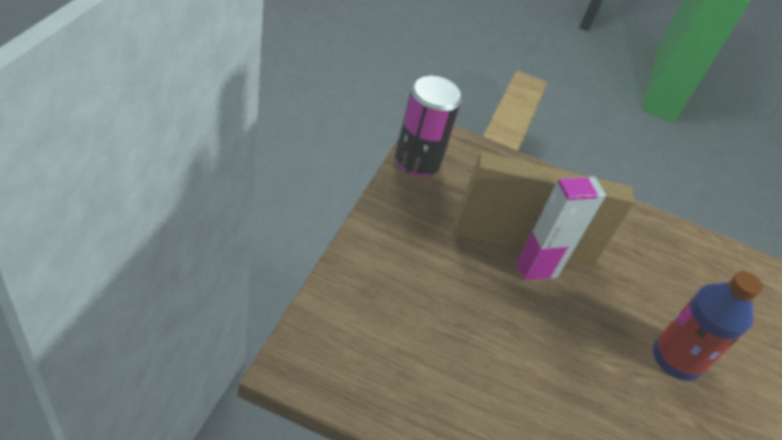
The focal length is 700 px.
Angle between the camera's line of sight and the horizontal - 46 deg
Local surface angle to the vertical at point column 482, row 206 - 0 deg
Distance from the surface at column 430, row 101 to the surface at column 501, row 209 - 0.16 metres
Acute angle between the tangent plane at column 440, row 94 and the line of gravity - 90 deg
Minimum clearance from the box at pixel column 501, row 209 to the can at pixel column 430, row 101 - 0.08 metres
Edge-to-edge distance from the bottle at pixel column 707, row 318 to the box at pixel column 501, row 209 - 0.12 metres
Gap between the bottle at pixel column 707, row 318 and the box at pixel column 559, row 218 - 0.14 metres
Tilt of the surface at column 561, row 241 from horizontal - 90 deg
